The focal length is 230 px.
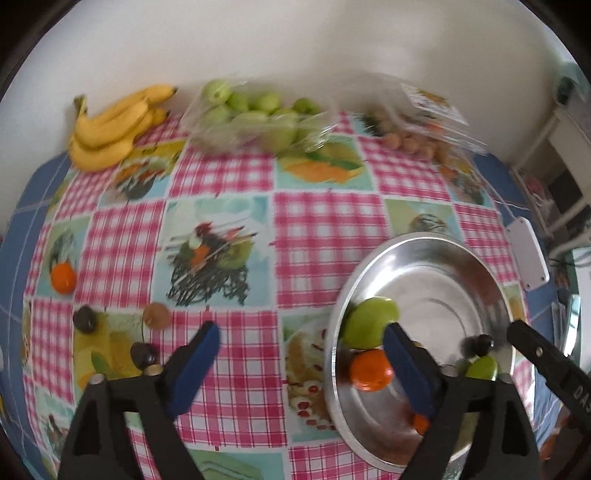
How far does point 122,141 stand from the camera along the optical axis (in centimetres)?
23.1

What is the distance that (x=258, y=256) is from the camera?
21.3cm

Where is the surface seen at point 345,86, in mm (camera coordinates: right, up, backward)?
(78, 294, -298)

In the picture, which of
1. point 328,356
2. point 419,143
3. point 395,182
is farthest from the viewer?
point 419,143

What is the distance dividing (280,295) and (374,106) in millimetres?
368

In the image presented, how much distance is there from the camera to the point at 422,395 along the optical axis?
66 mm

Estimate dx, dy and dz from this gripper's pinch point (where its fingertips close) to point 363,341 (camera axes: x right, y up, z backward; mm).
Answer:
(50, -28, -32)

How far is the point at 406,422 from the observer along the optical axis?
159 millimetres

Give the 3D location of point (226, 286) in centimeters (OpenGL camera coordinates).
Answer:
(-6.7, -2.4, -19.9)

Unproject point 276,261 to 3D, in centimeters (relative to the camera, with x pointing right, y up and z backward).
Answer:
(-2.1, -0.2, -21.2)

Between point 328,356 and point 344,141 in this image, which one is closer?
point 328,356

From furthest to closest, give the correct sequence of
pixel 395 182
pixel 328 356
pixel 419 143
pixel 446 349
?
pixel 419 143 > pixel 395 182 > pixel 446 349 > pixel 328 356

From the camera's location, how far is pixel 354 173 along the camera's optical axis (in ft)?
0.86

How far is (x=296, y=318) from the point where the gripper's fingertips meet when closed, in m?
0.07

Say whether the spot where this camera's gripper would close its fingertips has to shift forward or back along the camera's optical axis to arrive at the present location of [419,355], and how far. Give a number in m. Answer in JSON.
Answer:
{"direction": "back", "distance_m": 0.051}

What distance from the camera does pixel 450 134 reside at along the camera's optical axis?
0.23 metres

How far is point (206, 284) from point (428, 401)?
0.19 meters

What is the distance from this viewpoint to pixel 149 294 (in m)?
0.19

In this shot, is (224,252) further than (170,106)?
No

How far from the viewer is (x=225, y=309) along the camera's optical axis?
0.19 m

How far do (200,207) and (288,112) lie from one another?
0.17 m

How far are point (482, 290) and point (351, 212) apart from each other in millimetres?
188

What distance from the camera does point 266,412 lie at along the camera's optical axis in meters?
0.16

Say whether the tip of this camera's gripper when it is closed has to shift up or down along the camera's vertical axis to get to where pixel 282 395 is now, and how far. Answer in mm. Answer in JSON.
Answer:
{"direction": "down", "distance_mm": 80}

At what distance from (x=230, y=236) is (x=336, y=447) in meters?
0.23

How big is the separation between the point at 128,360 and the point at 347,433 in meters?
0.20

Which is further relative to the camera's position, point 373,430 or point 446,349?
point 446,349
